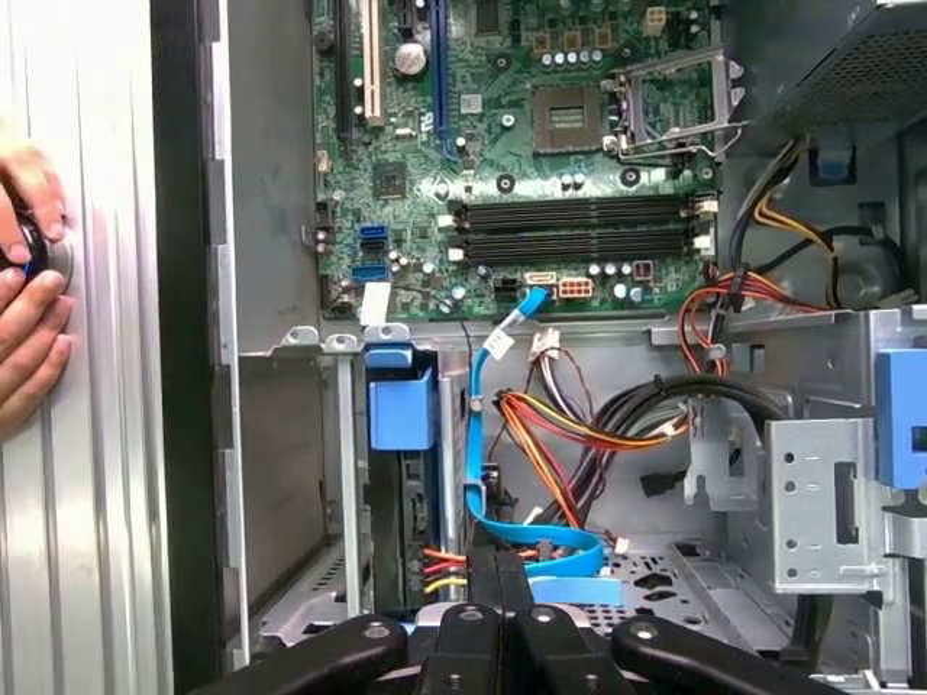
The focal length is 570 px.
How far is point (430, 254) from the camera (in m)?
0.36
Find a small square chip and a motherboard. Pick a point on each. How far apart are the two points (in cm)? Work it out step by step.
Small square chip: pixel (391, 174), depth ≈ 35.7 cm
Motherboard: pixel (513, 145), depth ≈ 35.2 cm
Gap across the image ≈ 7.7 cm
Depth gap = 35.7 − 35.2 = 0.5 cm
Distance = √(gap across the image² + depth gap²) = √(7.7² + 0.5²) = 7.7 cm
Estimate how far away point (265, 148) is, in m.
0.30
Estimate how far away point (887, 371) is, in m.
0.19
